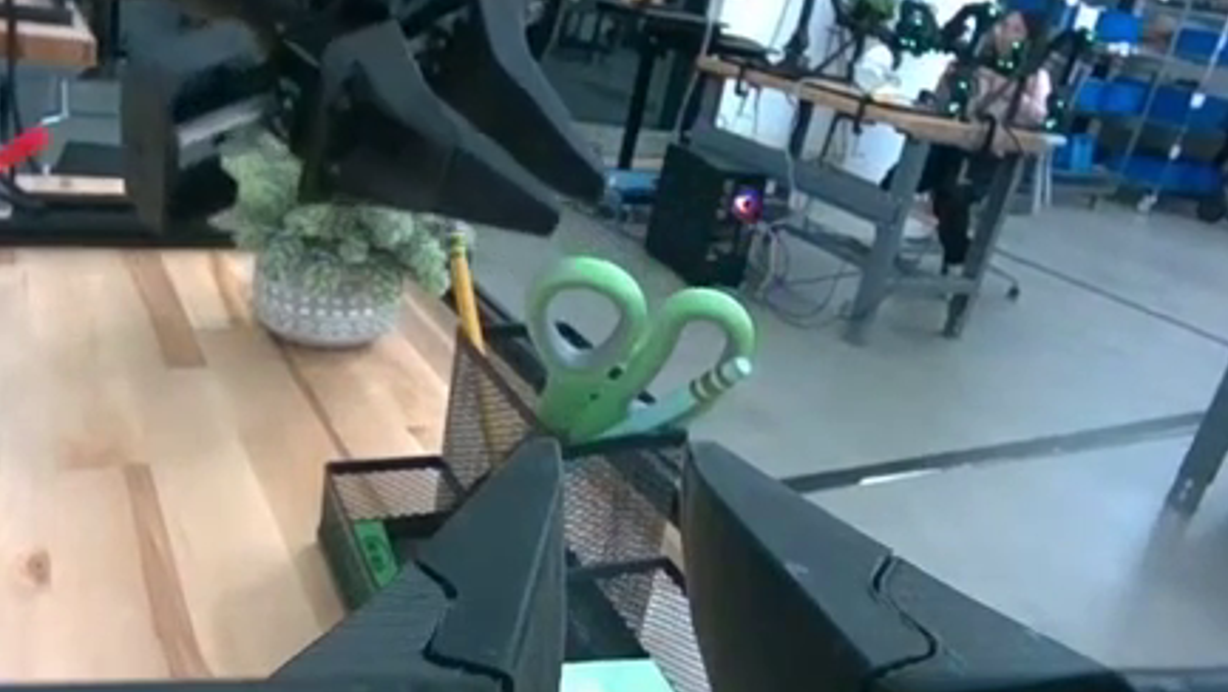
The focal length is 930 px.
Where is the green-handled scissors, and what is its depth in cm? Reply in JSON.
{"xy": [599, 378], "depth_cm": 32.2}
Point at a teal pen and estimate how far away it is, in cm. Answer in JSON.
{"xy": [687, 401], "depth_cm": 31.9}
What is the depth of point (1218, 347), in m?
4.216
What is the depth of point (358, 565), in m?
0.363
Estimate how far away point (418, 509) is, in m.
0.406
